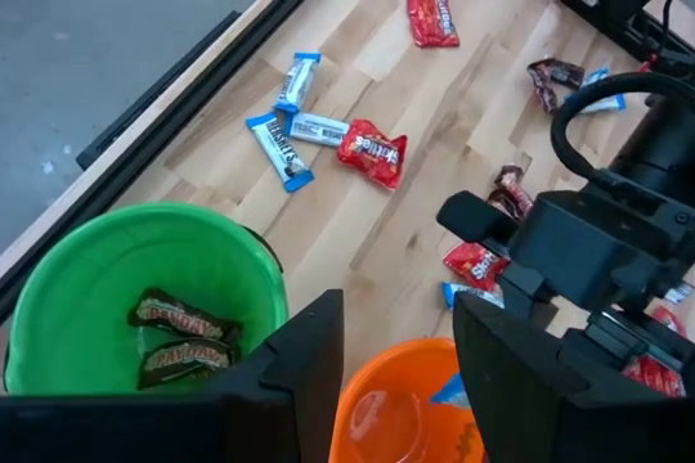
Pushing the brown candy bar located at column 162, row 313 in a straight line until it touches the red candy located at column 368, row 152: which way does the brown candy bar travel in the camera's view, right or left? -> right
If a vertical crop line were drawn between the brown candy bar and the red candy located at column 368, row 152, which side, left or right, should you keep to retain the red candy located at column 368, row 152? -> right
Swinging the camera left or right would put the green basket located at column 169, row 246 closer to the centre of view. Which is it? -> left
In an unaltered print of this photo, which half, left or right, should you tell a friend to check for the green basket located at column 169, row 246? -> left
Rotating the picture 90 degrees counterclockwise, which would sit farther right, the brown candy bar or the red candy located at column 368, row 152? -> the brown candy bar
